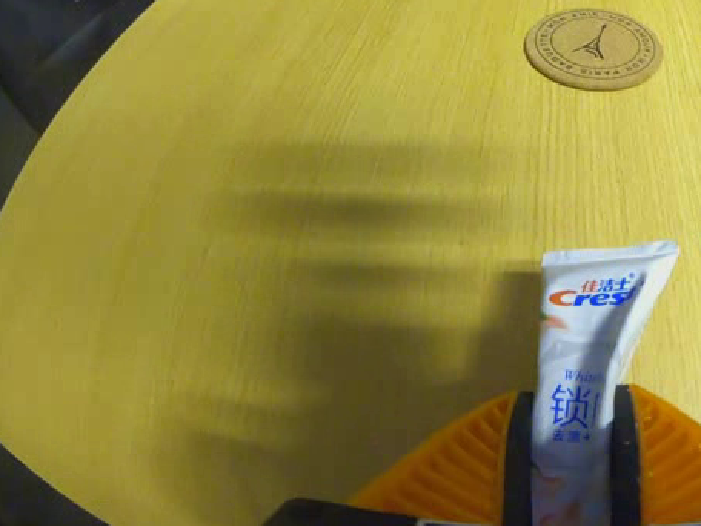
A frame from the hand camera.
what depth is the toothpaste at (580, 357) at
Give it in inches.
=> Close to 4.7 in.
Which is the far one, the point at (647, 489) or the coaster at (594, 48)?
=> Looks like the coaster at (594, 48).
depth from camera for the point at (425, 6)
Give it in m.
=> About 0.329 m.
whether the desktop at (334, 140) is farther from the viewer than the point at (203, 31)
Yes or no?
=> No.
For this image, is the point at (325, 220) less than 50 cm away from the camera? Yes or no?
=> Yes.
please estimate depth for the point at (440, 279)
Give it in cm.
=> It's roughly 22.3 cm from the lens.
